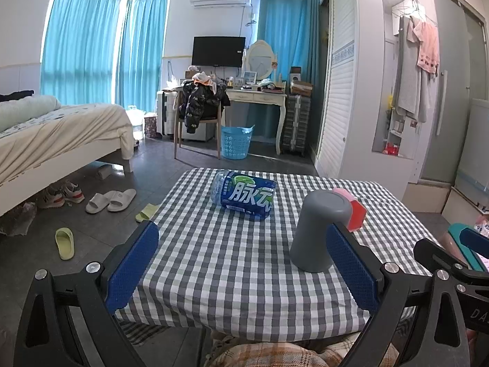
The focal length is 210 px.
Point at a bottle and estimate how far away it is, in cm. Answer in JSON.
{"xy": [235, 191], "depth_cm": 37.1}
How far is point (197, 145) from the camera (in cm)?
255.6
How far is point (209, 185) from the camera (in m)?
0.488
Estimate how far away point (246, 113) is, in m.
2.826
